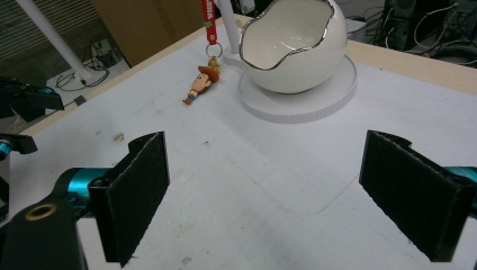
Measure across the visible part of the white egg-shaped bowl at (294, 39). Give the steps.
Real size ~ 13.3 cm
Edges: (240, 46), (345, 46)
Apparent size = 345 - 240 = 105 px
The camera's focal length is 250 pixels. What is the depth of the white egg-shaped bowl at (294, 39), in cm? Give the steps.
Distance = focal length * real size / apparent size = 250 * 13.3 / 105 = 31.7 cm
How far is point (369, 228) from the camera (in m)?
0.202
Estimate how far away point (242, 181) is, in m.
0.267
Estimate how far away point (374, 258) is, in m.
0.187
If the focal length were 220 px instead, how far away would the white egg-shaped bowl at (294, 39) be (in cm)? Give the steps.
Distance = focal length * real size / apparent size = 220 * 13.3 / 105 = 27.9 cm
